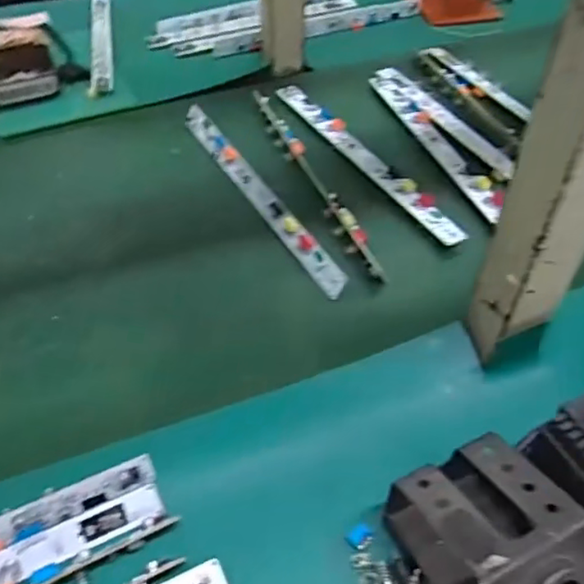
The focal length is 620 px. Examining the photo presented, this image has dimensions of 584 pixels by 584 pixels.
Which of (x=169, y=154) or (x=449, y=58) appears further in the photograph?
(x=449, y=58)

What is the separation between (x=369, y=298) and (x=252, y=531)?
0.205 metres

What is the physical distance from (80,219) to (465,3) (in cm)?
59.0

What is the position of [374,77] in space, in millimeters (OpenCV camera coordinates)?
(93, -242, 693)

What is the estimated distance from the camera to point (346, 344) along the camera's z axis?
45.2cm

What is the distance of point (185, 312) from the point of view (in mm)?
468

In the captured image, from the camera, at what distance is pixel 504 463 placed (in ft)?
1.075

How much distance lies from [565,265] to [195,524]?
26.6 cm

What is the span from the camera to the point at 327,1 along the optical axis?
844mm

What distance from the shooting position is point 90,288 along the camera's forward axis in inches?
19.04

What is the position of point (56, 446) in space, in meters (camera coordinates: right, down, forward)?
(-0.154, 0.101, 0.403)

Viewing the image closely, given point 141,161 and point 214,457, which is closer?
point 214,457

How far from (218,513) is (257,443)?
0.050 m

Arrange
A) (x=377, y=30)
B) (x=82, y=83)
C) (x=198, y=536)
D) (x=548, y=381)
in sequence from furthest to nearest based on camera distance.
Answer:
(x=377, y=30)
(x=82, y=83)
(x=548, y=381)
(x=198, y=536)

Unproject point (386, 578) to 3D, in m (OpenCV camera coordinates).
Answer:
(0.052, 0.157, 0.338)

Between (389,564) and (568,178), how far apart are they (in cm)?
22.8

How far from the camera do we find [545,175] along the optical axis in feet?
1.055

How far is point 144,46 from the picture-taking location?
29.77 inches

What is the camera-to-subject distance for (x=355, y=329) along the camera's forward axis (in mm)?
460

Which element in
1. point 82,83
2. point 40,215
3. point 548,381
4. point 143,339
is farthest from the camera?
point 82,83

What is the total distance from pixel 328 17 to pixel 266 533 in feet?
2.185

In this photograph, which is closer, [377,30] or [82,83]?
[82,83]

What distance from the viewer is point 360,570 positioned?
344 mm
